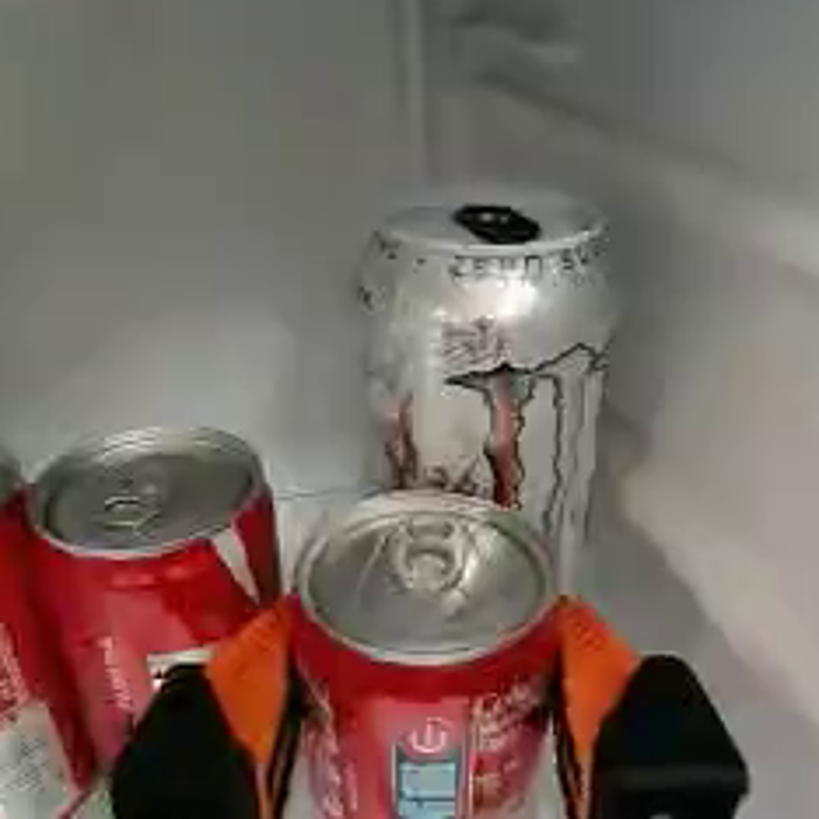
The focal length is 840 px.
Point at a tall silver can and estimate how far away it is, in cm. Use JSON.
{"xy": [491, 295], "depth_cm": 18.3}
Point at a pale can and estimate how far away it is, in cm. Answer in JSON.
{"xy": [428, 593], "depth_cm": 16.5}
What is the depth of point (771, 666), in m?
0.194
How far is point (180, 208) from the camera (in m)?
0.335
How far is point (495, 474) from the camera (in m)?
0.201
